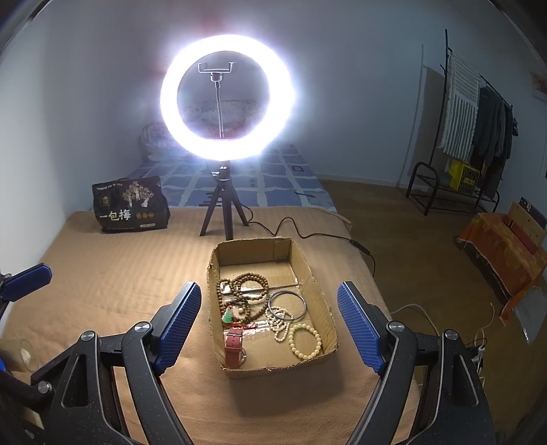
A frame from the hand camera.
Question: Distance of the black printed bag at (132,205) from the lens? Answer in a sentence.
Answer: Relative to the camera, the black printed bag at (132,205) sits at a depth of 49.8 centimetres.

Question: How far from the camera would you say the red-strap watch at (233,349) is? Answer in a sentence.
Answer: The red-strap watch at (233,349) sits 24.0 centimetres from the camera.

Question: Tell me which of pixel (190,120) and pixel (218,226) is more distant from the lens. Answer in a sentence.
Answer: For pixel (190,120) versus pixel (218,226), the deeper object is pixel (218,226).

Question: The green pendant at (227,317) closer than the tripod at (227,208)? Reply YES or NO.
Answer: YES

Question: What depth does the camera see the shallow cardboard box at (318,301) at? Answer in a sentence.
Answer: Looking through the camera, the shallow cardboard box at (318,301) is about 33.2 centimetres away.

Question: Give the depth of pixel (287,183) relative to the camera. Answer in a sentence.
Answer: Measured from the camera, pixel (287,183) is 87.9 centimetres away.

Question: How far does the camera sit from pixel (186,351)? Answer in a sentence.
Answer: The depth of pixel (186,351) is 28.2 centimetres.

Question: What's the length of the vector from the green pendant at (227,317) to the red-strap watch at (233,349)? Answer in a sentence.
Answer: The vector from the green pendant at (227,317) to the red-strap watch at (233,349) has a length of 9.5 centimetres.

